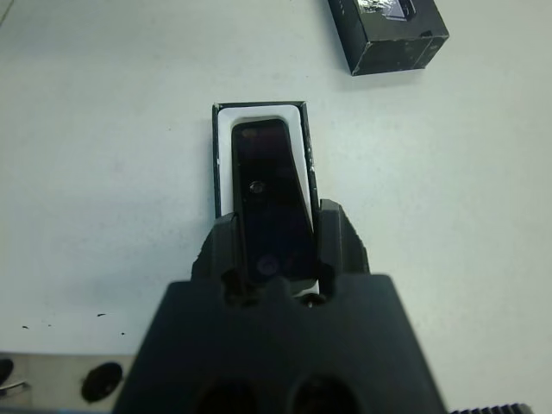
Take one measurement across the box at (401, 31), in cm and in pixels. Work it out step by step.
Actual span ≈ 6.2 cm
Opposite edges: (341, 38), (445, 27)
Span in pixels = √((445 - 341)² + (38 - 27)²) = 105 px
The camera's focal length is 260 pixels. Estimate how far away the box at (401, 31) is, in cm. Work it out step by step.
Distance = focal length · actual span / span in pixels = 260 · 6.2 / 105 = 15.4 cm
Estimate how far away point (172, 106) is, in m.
0.150
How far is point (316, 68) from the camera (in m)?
0.165
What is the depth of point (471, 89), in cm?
17.5
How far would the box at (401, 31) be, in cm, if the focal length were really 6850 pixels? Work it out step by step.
Distance = focal length · actual span / span in pixels = 6850 · 6.2 / 105 = 404.5 cm
